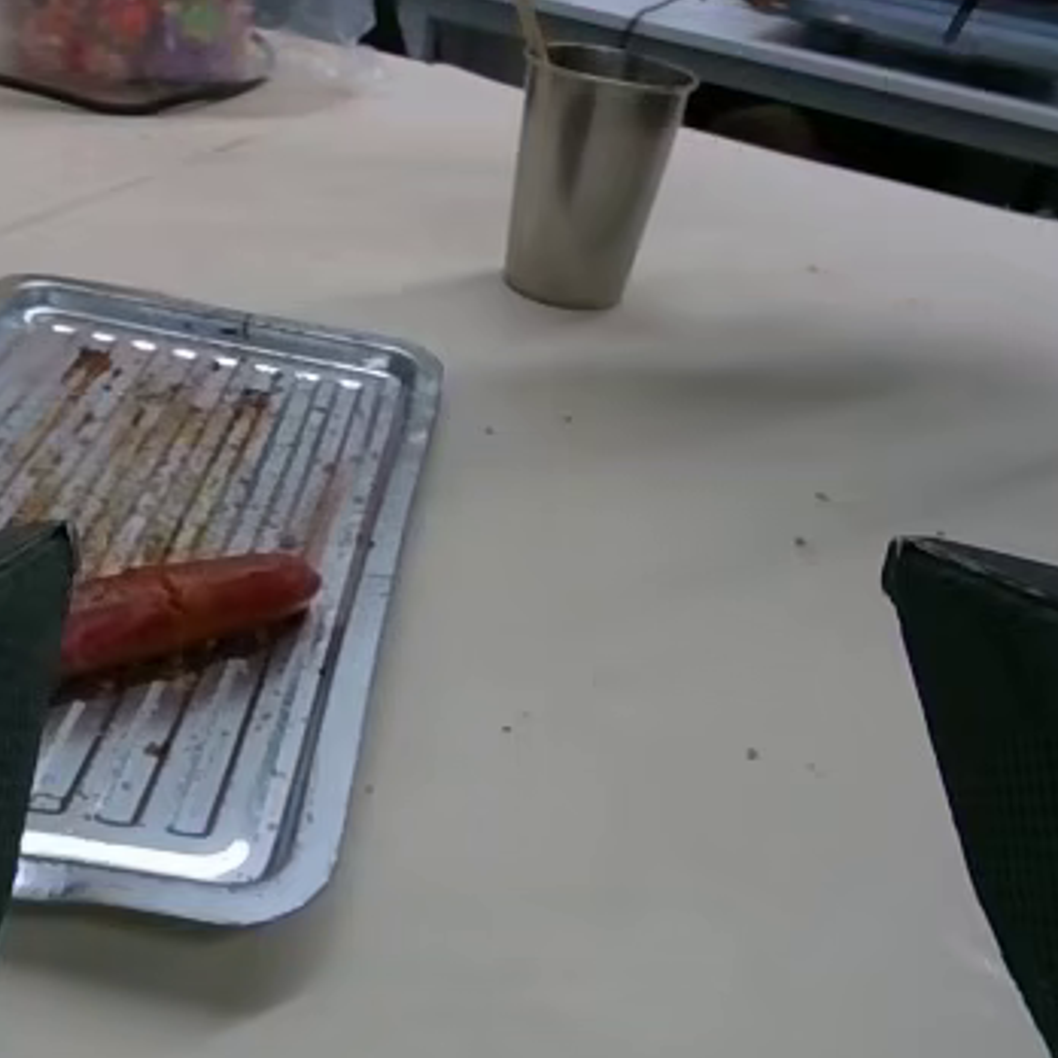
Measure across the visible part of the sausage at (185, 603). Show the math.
Physical size ≈ 1.6 cm
Edge pixels: (176, 567), (196, 647)
Apparent size = √((196 - 176)² + (647 - 567)²) = 82 px
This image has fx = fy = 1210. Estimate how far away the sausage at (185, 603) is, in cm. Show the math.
Depth = focal length × physical size / apparent size = 1210 × 1.6 / 82 = 23.6 cm
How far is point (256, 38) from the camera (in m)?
0.666
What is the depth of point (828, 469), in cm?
36.9
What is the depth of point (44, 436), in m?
0.312
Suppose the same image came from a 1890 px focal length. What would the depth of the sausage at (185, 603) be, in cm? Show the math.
Depth = focal length × physical size / apparent size = 1890 × 1.6 / 82 = 36.9 cm
